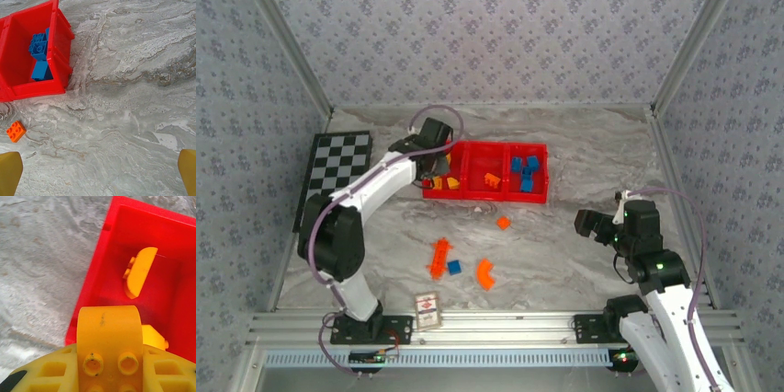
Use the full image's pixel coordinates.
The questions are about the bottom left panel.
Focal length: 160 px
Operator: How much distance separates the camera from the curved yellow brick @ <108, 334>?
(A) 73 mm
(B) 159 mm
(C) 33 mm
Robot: (A)
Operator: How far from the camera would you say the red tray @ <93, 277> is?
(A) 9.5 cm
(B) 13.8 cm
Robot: (B)
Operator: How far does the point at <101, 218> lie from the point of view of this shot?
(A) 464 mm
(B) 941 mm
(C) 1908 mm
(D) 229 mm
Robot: (D)
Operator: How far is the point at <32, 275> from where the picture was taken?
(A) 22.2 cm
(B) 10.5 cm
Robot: (A)
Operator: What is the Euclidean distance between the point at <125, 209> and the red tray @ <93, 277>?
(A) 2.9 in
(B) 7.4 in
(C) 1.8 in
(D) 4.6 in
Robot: (A)
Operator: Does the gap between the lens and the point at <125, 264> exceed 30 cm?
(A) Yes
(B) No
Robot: (B)
